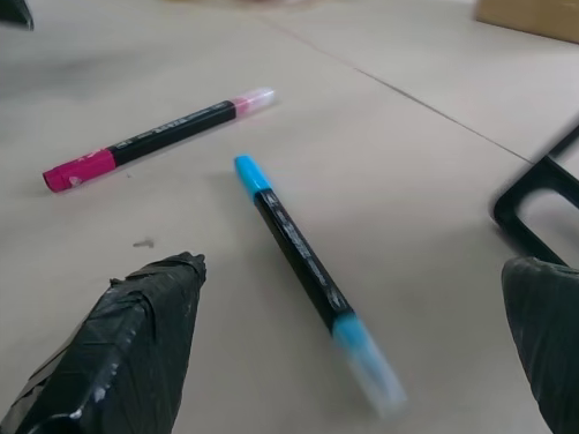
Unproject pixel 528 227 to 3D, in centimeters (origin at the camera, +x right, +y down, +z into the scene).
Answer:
(11.6, 0.5, 21.6)

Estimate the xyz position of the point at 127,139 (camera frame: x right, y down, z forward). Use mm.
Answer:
(-92, -44, 262)

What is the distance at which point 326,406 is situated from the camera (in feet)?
0.454

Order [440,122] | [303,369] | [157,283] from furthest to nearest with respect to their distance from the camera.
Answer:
[440,122]
[303,369]
[157,283]

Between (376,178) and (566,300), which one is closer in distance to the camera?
(566,300)

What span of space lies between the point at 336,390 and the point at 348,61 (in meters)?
0.287

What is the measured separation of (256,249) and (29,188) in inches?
4.66

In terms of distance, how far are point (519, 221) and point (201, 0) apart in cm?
39.2

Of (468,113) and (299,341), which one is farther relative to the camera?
(468,113)

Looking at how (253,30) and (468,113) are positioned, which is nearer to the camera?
(468,113)

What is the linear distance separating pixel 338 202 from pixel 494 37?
0.319 metres

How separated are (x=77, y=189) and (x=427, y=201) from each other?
172mm

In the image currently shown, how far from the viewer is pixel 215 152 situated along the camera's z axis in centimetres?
25.5

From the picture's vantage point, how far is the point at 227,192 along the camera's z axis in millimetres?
228

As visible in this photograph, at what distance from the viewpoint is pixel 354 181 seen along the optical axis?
239 millimetres

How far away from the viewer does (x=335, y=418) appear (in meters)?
0.135

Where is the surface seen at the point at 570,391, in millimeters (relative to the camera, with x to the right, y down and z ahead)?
(46, 28, 71)

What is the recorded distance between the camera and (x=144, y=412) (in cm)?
6.7

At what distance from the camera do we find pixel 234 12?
0.444 meters

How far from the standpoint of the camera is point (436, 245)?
0.202m

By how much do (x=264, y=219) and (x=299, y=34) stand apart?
0.260 m

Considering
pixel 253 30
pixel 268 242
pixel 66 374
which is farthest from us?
pixel 253 30

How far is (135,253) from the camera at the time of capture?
19.2cm
